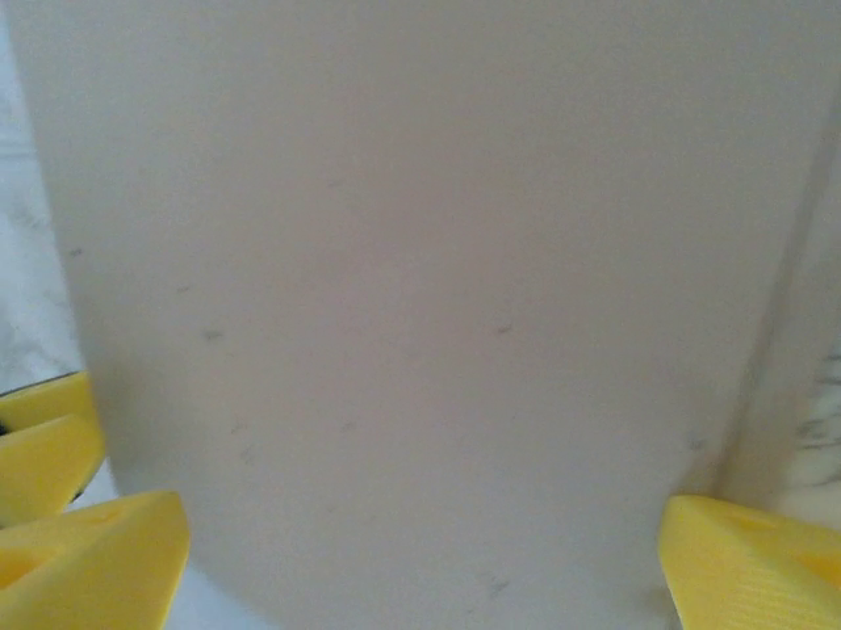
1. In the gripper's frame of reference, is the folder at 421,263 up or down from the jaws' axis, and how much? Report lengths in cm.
3.7 up
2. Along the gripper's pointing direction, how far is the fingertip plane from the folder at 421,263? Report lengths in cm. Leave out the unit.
3.5
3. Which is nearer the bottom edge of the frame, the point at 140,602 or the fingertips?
the point at 140,602
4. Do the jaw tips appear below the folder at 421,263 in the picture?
yes
